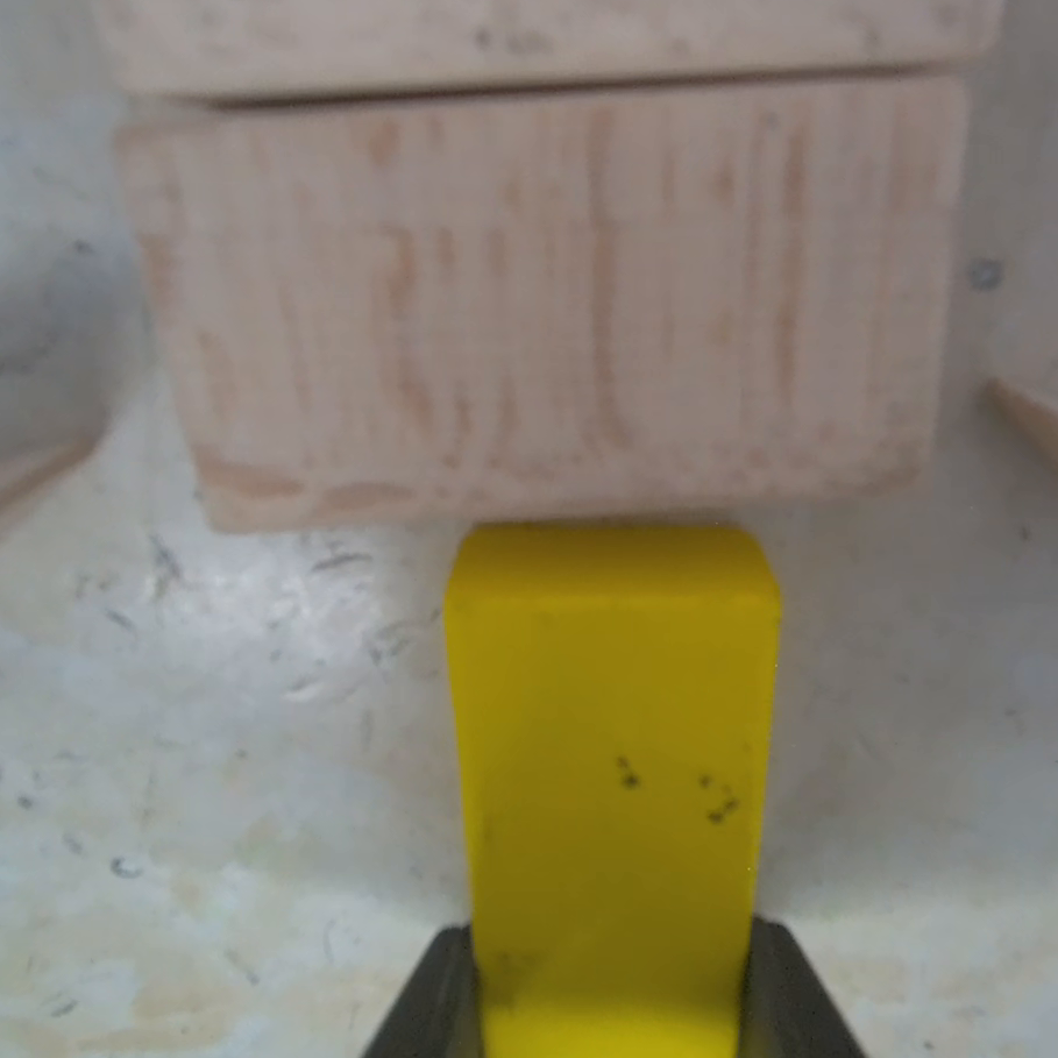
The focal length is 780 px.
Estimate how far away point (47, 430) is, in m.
0.074
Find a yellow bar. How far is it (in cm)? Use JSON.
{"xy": [613, 630], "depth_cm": 6.7}
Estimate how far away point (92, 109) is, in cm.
6.4
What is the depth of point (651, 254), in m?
0.056
